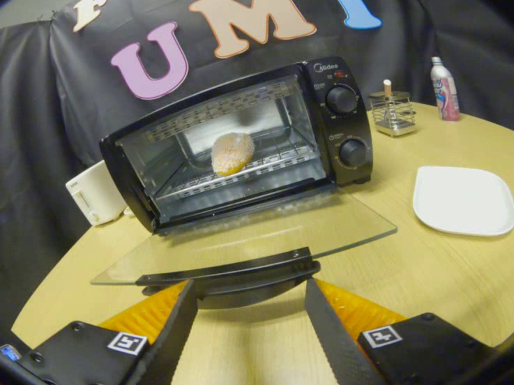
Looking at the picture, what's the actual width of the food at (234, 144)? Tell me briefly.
Measured across, the food at (234, 144) comes to 57 mm.
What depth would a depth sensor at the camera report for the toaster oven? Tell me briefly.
The range from the camera to the toaster oven is 257 mm.
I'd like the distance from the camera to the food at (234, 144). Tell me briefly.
In camera coordinates, the food at (234, 144) has a depth of 300 mm.
